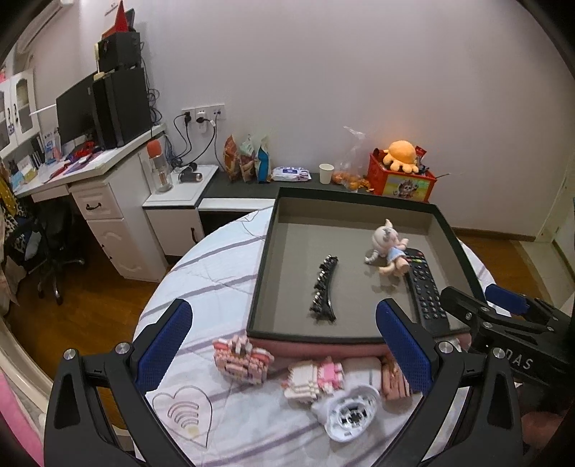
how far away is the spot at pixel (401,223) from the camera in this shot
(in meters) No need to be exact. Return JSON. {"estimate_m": 0.35}
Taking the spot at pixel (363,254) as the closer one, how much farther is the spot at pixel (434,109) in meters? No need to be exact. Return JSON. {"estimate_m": 0.54}
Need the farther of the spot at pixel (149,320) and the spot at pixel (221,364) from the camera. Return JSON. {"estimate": "spot at pixel (149,320)"}
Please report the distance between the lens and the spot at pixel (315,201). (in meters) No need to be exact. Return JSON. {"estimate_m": 0.35}
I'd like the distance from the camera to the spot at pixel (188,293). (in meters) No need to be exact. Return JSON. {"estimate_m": 0.26}
